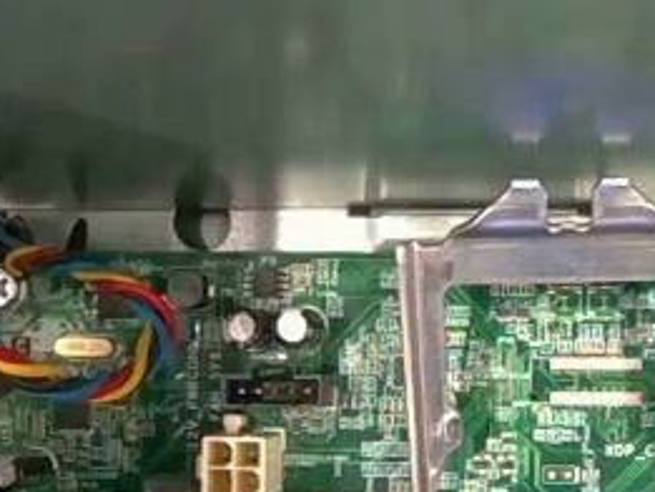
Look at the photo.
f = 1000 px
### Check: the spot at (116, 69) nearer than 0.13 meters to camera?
Yes.

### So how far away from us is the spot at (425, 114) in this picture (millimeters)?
About 112 millimeters from the camera.

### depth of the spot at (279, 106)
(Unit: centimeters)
That's 11.1 centimeters.

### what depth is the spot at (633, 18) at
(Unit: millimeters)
It's about 80 millimeters away.

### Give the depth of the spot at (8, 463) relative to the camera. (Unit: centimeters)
Close to 16.2 centimeters.

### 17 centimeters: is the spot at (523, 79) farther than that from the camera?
No.

